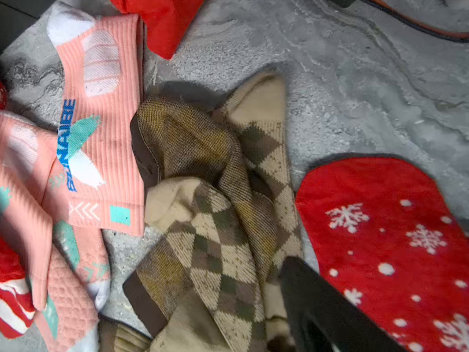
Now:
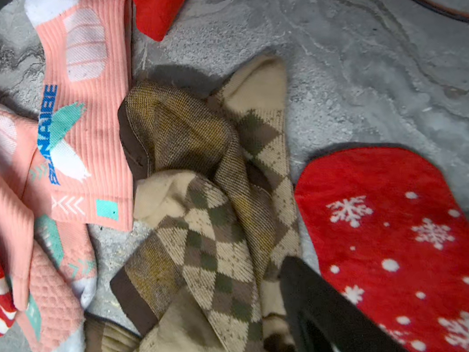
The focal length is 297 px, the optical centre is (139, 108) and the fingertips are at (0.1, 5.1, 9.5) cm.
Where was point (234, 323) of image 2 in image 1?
[238, 323]
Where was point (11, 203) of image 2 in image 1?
[31, 208]
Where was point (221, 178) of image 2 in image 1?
[224, 185]
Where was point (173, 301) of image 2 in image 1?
[181, 302]
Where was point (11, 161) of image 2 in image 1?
[32, 170]
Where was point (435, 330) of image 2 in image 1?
[431, 332]
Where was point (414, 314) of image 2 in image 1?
[410, 316]
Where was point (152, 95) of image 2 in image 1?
[161, 108]
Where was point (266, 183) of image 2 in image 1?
[268, 191]
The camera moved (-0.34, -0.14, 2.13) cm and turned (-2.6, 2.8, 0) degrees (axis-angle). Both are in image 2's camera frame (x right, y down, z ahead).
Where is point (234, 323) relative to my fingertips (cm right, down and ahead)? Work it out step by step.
In image 1: (238, 323)
Lens distortion: small
With the camera's turn undone = (238, 323) rotated by (2.6, -2.8, 0) degrees = (219, 300)
Parallax in y = 300 - 323 = -23 px
Pixels from centre = 300 - 108 = 192 px
Depth = (focal length * move down - pixels from centre * move ahead) / parallax = (297 * (-0.14) - 192 * 2.13) / (-23) = (-41.58 - 408.96) / (-23) = -450.54 / (-23) = 19.6 cm
Right of the camera ≈ 6.3 cm
Down from the camera ≈ 13.3 cm
Offset = (right, down, depth) - fingertips = (6.3, 13.3, 19.6) - (0.1, 5.1, 9.5) = (6.2, 8.2, 10.1) cm
If I closed now, would that point be between the fingertips? no
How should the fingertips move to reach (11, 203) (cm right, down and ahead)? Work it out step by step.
In image 1: (31, 208)
Lens distortion: small
With the camera's turn undone = (31, 208) rotated by (2.6, -2.8, 0) degrees = (16, 195)
Parallax in y = 195 - 203 = -8 px, too small to triangulate
Estimated depth ≈ 27.7 cm
Right of the camera ≈ -12.0 cm
Down from the camera ≈ 8.3 cm
Offset = (right, down, depth) - fingertips = (-12.0, 8.3, 27.7) - (0.1, 5.1, 9.5) = (-12.1, 3.2, 18.2) cm
If I closed now, would that point be between the fingertips? no
